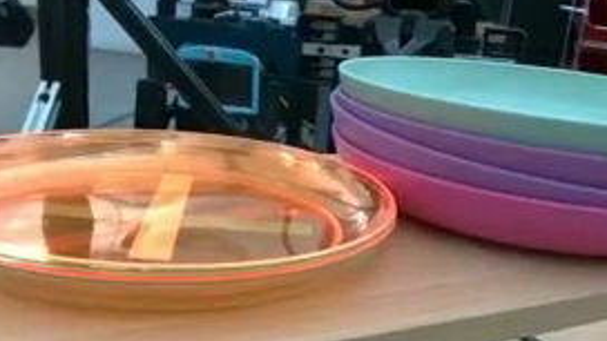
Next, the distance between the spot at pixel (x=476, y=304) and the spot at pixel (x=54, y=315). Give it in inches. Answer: 4.7 inches
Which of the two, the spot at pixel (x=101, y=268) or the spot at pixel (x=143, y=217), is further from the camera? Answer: the spot at pixel (x=143, y=217)
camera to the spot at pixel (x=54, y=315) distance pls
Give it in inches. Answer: 7.6 inches
